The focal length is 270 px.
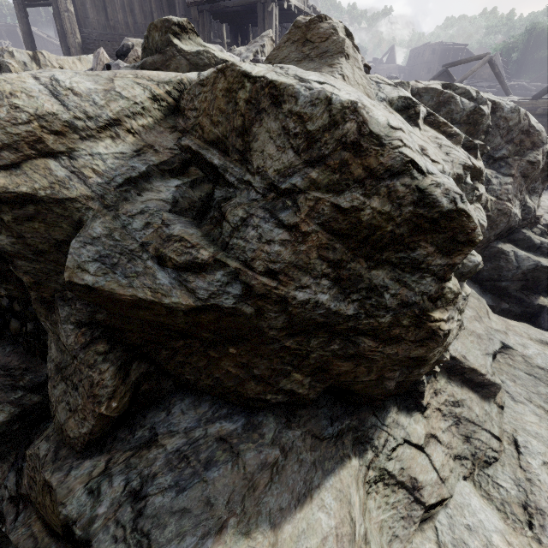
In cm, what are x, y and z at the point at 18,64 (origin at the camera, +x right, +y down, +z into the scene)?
(-560, -458, 600)

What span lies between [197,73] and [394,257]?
9.35ft

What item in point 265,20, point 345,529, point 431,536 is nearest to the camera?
point 345,529

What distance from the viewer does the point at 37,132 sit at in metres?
2.31

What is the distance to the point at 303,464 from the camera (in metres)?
3.20

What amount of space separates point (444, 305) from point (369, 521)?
9.29ft

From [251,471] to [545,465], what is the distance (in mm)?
4713

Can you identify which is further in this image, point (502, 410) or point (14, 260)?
point (502, 410)

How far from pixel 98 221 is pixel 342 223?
2078 millimetres

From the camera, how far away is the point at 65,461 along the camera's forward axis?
9.14 ft

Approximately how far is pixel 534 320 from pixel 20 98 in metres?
11.8

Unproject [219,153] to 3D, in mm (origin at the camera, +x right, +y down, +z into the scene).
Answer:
(-529, -1171, 2668)

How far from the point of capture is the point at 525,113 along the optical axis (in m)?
6.90

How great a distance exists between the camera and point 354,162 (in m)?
2.30

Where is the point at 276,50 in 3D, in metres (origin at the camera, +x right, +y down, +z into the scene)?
(0.03, -2.89, 3.55)

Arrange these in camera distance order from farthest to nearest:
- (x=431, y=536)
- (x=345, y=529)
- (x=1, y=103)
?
1. (x=431, y=536)
2. (x=345, y=529)
3. (x=1, y=103)

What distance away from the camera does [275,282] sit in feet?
7.79

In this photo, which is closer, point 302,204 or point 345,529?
point 302,204

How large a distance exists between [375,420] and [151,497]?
294 cm

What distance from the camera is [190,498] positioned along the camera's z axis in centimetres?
261

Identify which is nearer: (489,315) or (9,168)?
(9,168)

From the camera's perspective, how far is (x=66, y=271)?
89.1 inches

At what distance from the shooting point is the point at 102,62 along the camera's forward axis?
5.96 metres
